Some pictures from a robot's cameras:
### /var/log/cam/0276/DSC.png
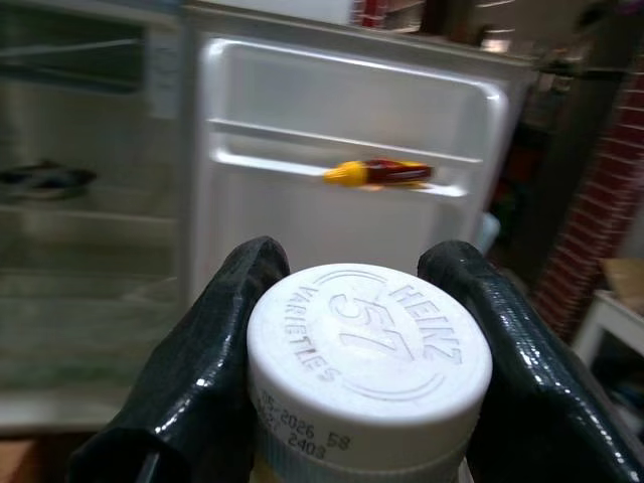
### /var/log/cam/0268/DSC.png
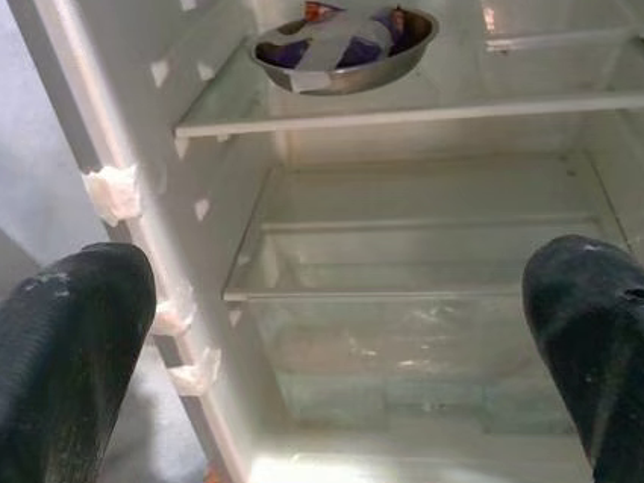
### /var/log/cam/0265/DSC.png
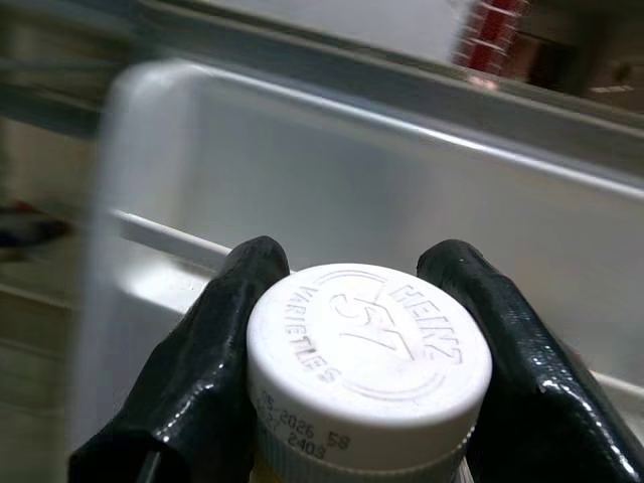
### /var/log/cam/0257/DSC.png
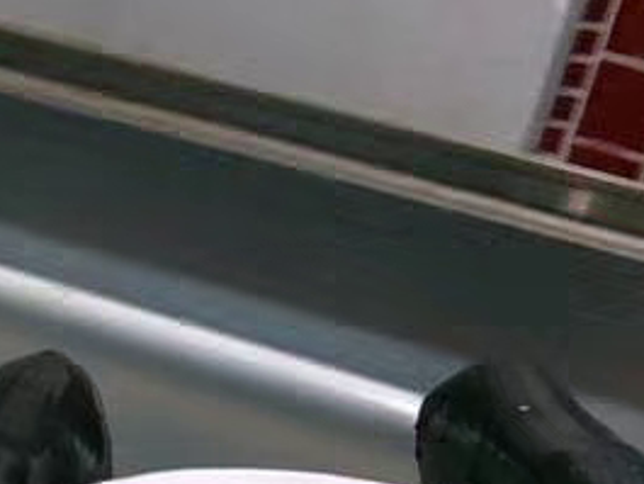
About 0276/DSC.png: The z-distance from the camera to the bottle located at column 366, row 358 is 60 mm.
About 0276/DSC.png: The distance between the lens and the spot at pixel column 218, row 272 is 81 mm.
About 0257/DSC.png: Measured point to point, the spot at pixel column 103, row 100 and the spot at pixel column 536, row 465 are 140 mm apart.
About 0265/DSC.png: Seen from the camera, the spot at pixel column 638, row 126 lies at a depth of 245 mm.
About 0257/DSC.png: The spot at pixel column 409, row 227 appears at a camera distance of 187 mm.
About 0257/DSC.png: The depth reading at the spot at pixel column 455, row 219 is 186 mm.
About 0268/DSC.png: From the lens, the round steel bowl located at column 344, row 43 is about 525 mm away.
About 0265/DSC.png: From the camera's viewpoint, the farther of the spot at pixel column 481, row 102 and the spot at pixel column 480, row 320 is the spot at pixel column 481, row 102.
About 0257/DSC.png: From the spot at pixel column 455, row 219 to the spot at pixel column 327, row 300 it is 27 mm.
